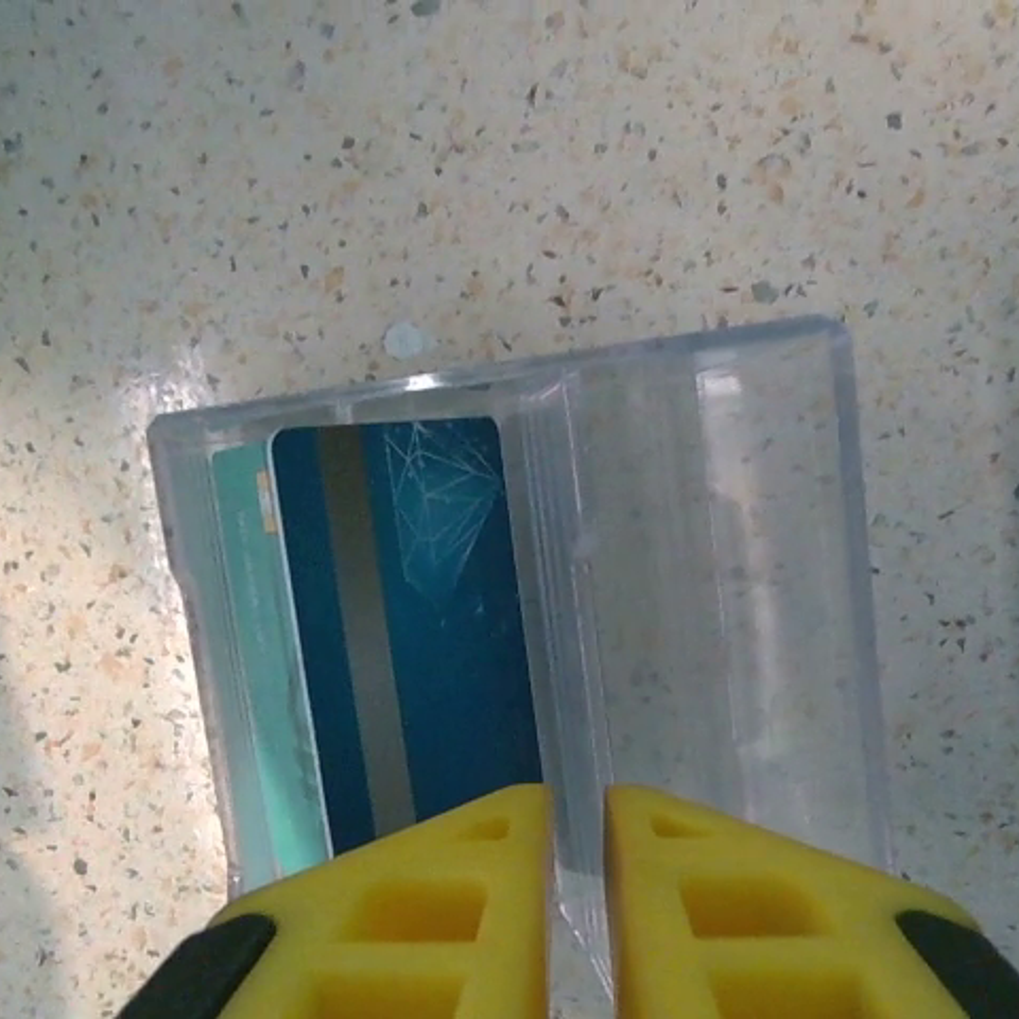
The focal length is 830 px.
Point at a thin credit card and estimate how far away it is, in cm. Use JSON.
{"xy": [395, 521], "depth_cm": 13.0}
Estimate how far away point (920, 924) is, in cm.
6.1
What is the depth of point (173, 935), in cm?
18.5
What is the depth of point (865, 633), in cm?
16.4
